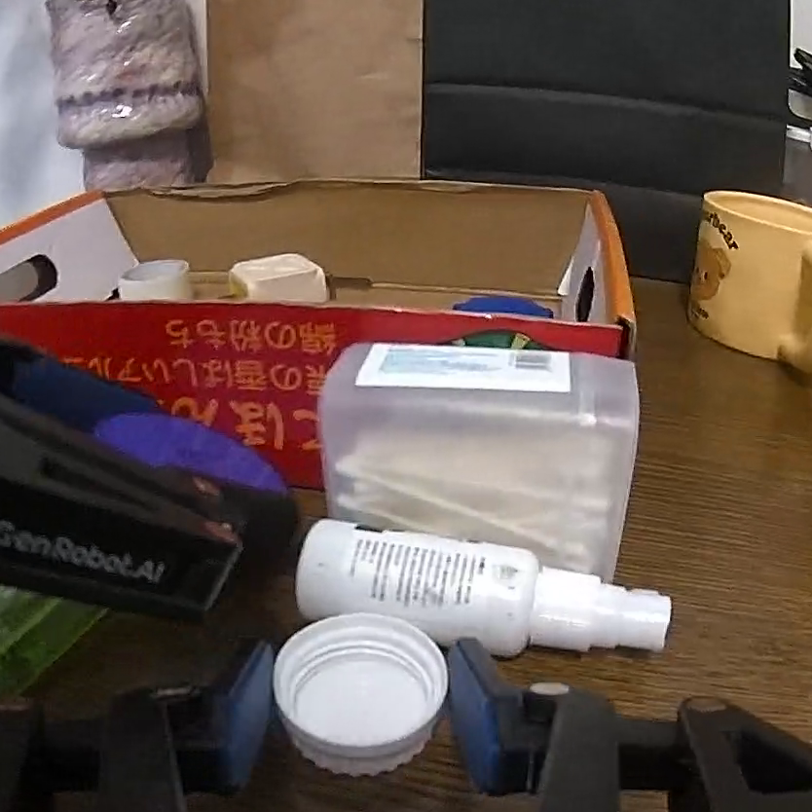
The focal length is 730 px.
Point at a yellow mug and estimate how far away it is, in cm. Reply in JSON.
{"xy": [773, 276], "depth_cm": 32.3}
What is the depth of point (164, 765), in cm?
7.5
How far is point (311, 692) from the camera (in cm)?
12.9
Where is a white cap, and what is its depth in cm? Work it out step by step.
Pixel: (359, 692)
Opposite edges: (360, 614), (360, 775)
Span in the image = 775 - 614 = 161 px
Physical span ~ 3.1 cm
Distance from the camera = focal length * physical span / span in the image = 730 * 3.1 / 161 = 14.1 cm
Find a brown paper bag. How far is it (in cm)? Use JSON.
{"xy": [315, 48], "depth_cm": 49.3}
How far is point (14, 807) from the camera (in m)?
0.066
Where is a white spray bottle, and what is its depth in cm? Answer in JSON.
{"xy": [457, 588], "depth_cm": 17.7}
